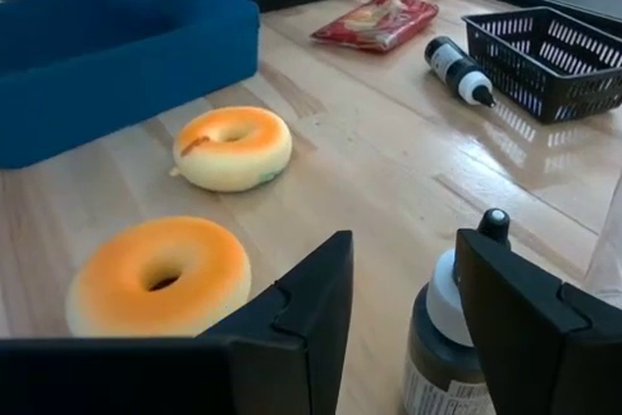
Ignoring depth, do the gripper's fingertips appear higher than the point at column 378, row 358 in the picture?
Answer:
yes
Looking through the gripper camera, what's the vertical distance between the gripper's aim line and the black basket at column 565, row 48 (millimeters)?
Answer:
up: 35mm
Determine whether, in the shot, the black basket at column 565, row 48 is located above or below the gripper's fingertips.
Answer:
above
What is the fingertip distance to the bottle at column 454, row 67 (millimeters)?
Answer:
317mm
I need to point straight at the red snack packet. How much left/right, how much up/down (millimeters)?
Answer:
left: 7mm, up: 56mm
